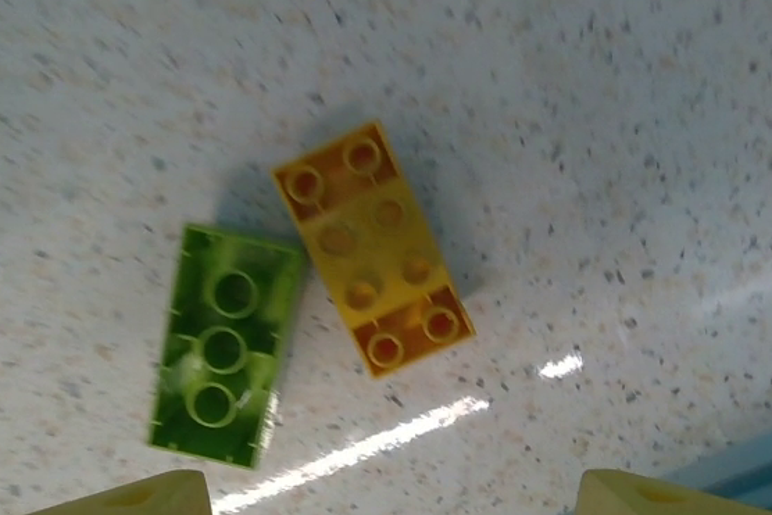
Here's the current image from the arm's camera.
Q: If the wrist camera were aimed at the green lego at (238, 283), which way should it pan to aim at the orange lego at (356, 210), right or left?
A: right
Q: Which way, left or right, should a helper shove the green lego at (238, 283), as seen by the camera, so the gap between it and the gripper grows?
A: left
